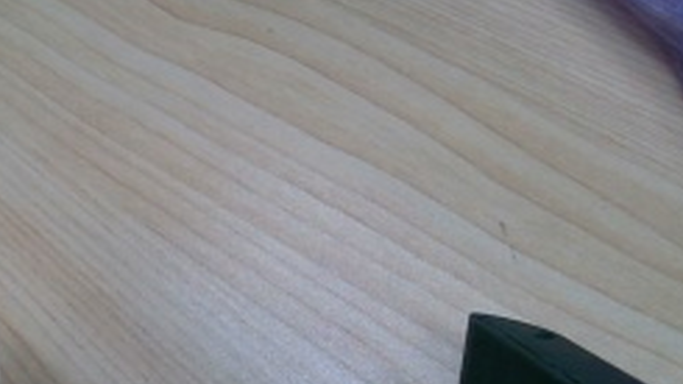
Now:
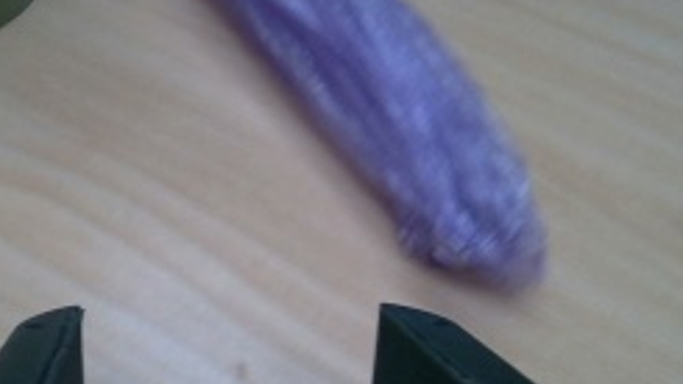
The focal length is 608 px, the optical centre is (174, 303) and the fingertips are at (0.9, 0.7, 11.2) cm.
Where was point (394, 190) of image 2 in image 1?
out of view
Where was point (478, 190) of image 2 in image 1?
out of view
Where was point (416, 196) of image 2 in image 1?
out of view
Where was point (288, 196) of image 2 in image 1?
[540, 44]
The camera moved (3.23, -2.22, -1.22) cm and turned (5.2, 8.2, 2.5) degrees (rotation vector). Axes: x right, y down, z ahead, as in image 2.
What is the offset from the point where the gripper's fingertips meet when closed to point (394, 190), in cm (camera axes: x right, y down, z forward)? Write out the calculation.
Match in image 1: out of view, so can't triangulate
Depth ≈ 17.3 cm
Right of the camera = (x - centre x) · depth / focal length = (394 - 174) · 17.3 / 608 = 6.3 cm
Down from the camera = (y - centre y) · depth / focal length = (190 - 303) · 17.3 / 608 = -3.2 cm
From the fingertips = (right, down, depth) - fingertips = (6.3, -3.2, 17.3) - (0.9, 0.7, 11.2) = (5.4, -3.9, 6.1) cm
Would the fingertips close on that exact spot? no
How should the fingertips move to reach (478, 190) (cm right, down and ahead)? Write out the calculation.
Match in image 1: out of view, so can't triangulate
Depth ≈ 16.4 cm
Right of the camera = (x - centre x) · depth / focal length = (478 - 174) · 16.4 / 608 = 8.2 cm
Down from the camera = (y - centre y) · depth / focal length = (190 - 303) · 16.4 / 608 = -3.0 cm
From the fingertips = (right, down, depth) - fingertips = (8.2, -3.0, 16.4) - (0.9, 0.7, 11.2) = (7.3, -3.7, 5.2) cm
Would the fingertips close on that exact spot? no
